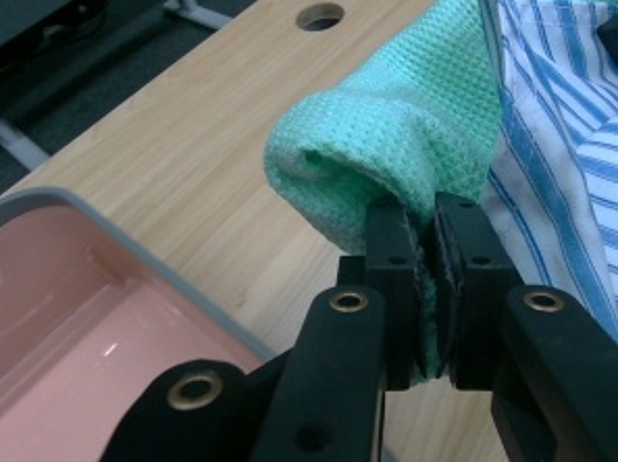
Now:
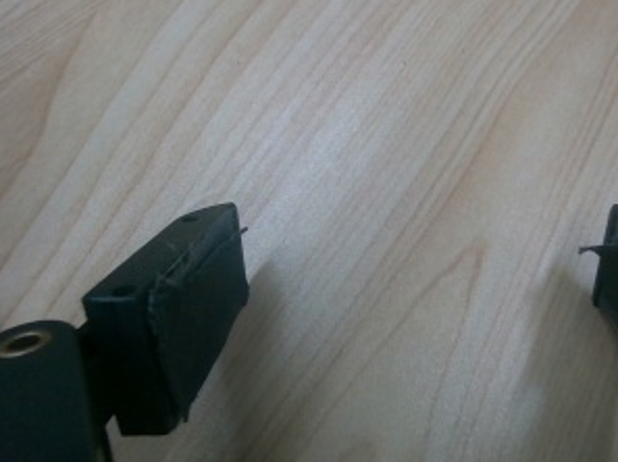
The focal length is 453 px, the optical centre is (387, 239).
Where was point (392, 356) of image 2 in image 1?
out of view
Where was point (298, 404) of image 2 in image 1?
out of view
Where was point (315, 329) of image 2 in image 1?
out of view
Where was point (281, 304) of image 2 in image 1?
out of view
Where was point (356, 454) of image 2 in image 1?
out of view
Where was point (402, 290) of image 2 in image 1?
out of view
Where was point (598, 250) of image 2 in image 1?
on the gripper
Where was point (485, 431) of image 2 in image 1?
out of view
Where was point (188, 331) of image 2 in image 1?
on the gripper
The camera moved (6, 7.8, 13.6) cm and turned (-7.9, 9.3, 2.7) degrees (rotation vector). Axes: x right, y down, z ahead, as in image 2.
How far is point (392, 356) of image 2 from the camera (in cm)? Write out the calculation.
Match in image 1: out of view, so can't triangulate
Depth ≈ 9.7 cm
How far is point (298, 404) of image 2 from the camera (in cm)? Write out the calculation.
Match in image 1: out of view, so can't triangulate
Depth ≈ 9.3 cm
